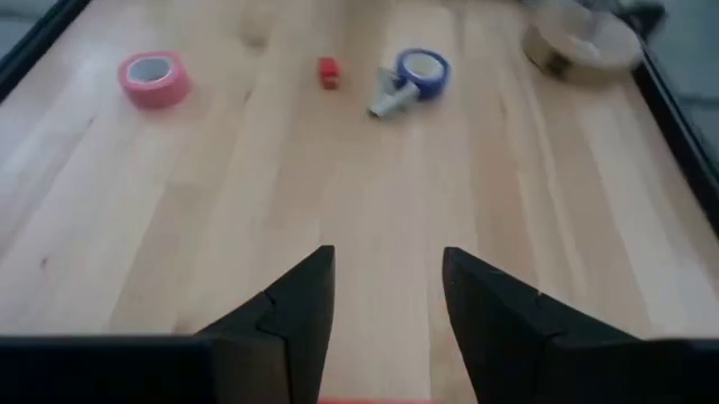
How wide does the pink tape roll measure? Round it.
about 2 in

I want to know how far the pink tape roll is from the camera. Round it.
about 15 in

